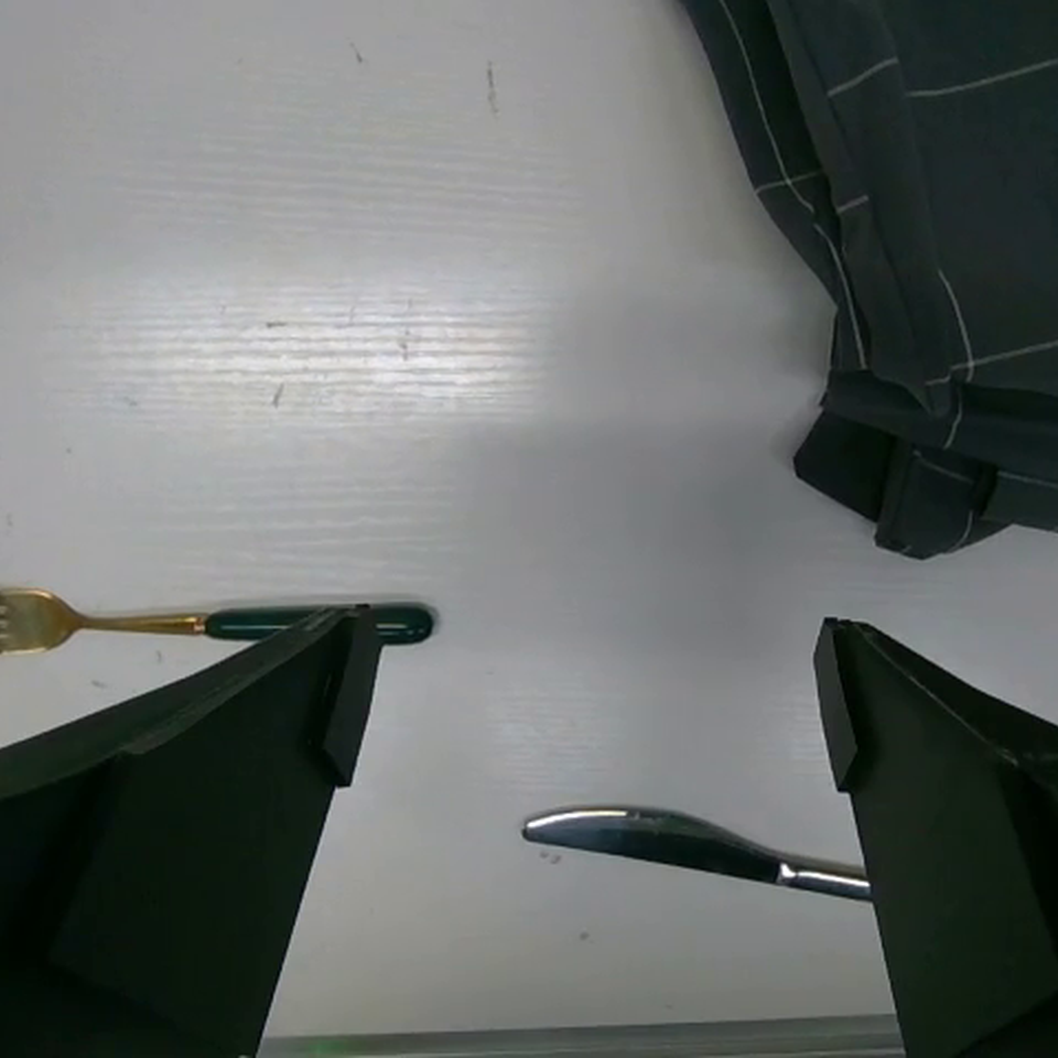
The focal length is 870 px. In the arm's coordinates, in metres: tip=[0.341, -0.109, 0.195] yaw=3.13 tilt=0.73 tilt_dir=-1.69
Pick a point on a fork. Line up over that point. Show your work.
Fork: pixel (16, 618)
Going straight down, the gripper lands at: (566, 506)
Gap right in the image ≈ -0.206 m
Gap up in the image ≈ -0.042 m
Image right, in the arm's axes = (cos(yaw), sin(yaw)) = (cos(3.13), sin(3.13)) = (-1.000, 0.012)
Image up, in the arm's axes = (-sin(yaw), cos(yaw)) = (-0.012, -1.000)
Move = gap right × image right + gap up × image up = -0.206 × (-1.000, 0.012) + (-0.042) × (-0.012, -1.000) = (0.207, 0.040) m
Goal = tip + move = (0.341, -0.109) + (0.207, 0.040) = (0.548, -0.069) m
Length of the move = √(0.207² + 0.040²) = 0.211 m
Already lined up (within 0.02 m)? 0.211 ≥ 0.02, so no
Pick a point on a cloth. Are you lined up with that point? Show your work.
Cloth: pixel (1054, 203)
Going straight down, the gripper lands at: (566, 506)
Gap right in the image ≈ 0.149 m
Gap up in the image ≈ 0.102 m
Image right, in the arm's axes = (cos(yaw), sin(yaw)) = (cos(3.13), sin(3.13)) = (-1.000, 0.012)
Image up, in the arm's axes = (-sin(yaw), cos(yaw)) = (-0.012, -1.000)
Move = gap right × image right + gap up × image up = 0.149 × (-1.000, 0.012) + 0.102 × (-0.012, -1.000) = (-0.150, -0.100) m
Goal = tip + move = (0.341, -0.109) + (-0.150, -0.100) = (0.191, -0.209) m
Length of the move = √((-0.150)² + (-0.100)²) = 0.180 m
Lined up (within 0.02 m)? 0.180 ≥ 0.02, so no
